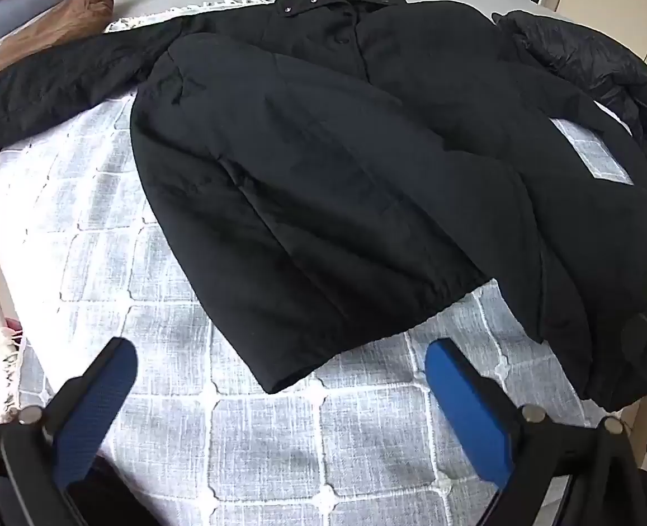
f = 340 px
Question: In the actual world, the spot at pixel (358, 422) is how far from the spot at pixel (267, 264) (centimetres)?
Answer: 11.3 centimetres

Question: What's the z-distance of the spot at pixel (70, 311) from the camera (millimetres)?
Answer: 214 millimetres

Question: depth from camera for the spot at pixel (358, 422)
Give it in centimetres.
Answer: 19.6 centimetres

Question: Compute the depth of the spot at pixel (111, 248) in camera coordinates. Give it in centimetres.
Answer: 24.1 centimetres

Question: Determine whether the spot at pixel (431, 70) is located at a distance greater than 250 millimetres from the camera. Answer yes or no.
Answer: yes

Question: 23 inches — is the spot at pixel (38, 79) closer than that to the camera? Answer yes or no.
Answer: yes

